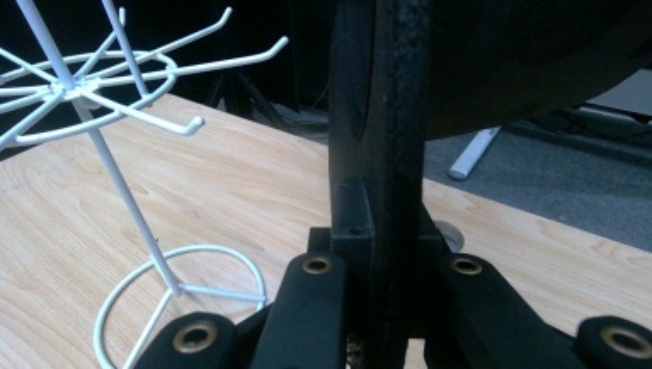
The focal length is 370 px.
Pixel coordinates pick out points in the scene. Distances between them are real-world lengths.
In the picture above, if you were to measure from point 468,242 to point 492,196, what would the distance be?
3.552 ft

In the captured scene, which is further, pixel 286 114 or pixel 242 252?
pixel 286 114

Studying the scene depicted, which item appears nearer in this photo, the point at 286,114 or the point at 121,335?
the point at 121,335

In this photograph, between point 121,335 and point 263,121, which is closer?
point 121,335

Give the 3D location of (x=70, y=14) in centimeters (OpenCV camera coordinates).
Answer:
(-61.7, -41.2, 90.8)

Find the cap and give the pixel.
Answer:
(382, 158)

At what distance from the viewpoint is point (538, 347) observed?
0.052 m

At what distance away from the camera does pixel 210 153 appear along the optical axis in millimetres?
505

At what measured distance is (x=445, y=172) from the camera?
146.4 centimetres

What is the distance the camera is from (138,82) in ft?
0.590

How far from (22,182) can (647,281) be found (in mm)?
684

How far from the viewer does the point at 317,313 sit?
6.0 cm

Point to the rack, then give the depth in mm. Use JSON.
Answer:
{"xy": [75, 89], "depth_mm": 178}

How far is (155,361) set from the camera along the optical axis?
53 millimetres

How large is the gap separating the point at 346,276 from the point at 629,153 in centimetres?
193.2

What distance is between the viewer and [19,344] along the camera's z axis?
294 mm

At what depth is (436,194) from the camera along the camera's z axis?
1.382ft

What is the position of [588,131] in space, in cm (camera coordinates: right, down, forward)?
(120.2, -24.2, 166.5)

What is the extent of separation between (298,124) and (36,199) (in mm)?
1307
